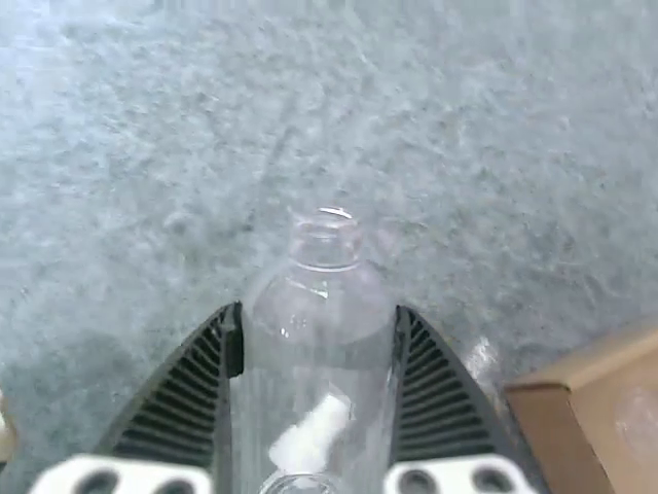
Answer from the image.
the spot at x=321, y=22 range from camera: 30.5 cm
distance from camera to the spot at x=344, y=45: 30.0 cm
point-to-point distance the spot at x=321, y=22–the spot at x=388, y=197: 13.2 cm
greater camera distance (the spot at x=49, y=246, the spot at x=372, y=118): the spot at x=372, y=118
greater camera distance (the spot at x=498, y=98, the spot at x=388, y=197): the spot at x=498, y=98
the spot at x=291, y=23 depth estimate: 30.2 cm
